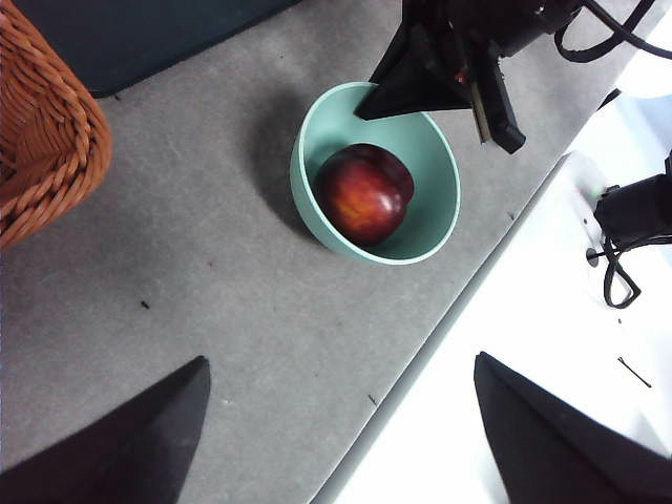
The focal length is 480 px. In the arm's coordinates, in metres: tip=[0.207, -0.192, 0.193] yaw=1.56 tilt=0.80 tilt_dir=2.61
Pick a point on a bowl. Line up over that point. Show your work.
Bowl: at (332, 126)
Going straight down, the gripper lands at: (207, 391)
Offset right in the image ≈ 0.064 m
Offset up in the image ≈ 0.174 m
Image right, in the arm's axes = (cos(yaw), sin(yaw)) = (cos(1.56), sin(1.56)) = (0.011, 1.000)
Image up, in the arm's axes = (-sin(yaw), cos(yaw)) = (-1.000, 0.011)
Move = offset right × image right + offset up × image up = 0.064 × (0.011, 1.000) + 0.174 × (-1.000, 0.011) = (-0.173, 0.066) m
New position = tip + move = (0.207, -0.192) + (-0.173, 0.066) = (0.034, -0.126) m
Length of the move = √((-0.173)² + 0.066²) = 0.185 m
Already lined up (within 0.02 m)? 0.185 ≥ 0.02, so no
